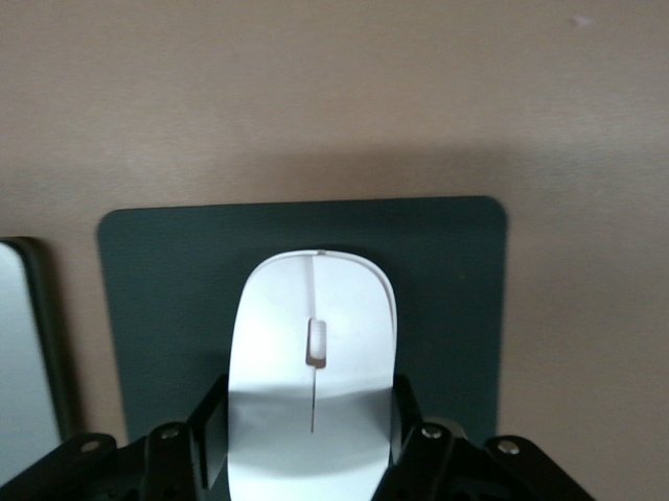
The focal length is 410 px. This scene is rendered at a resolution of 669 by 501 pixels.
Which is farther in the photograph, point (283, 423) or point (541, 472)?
point (283, 423)

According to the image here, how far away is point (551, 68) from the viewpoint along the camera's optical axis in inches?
6.01

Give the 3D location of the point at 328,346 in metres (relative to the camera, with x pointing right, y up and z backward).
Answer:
(-0.003, -0.031, -0.138)

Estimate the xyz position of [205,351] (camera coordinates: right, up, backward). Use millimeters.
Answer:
(-55, -40, -168)

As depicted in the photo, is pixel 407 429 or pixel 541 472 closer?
pixel 541 472

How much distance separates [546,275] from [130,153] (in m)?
0.17

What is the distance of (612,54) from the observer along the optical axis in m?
0.15

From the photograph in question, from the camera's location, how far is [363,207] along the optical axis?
159 millimetres

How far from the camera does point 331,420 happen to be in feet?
0.45

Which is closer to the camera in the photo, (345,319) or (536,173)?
(345,319)

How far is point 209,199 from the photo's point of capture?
0.515ft

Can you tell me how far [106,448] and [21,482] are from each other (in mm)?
17

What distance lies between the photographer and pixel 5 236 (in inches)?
6.15

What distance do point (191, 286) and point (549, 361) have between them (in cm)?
15.6

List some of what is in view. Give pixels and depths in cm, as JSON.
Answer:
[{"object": "mouse", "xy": [313, 359], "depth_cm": 13.7}]

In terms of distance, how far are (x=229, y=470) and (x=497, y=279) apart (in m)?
0.12

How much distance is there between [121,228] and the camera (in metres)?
0.16

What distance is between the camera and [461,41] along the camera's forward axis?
5.89 inches
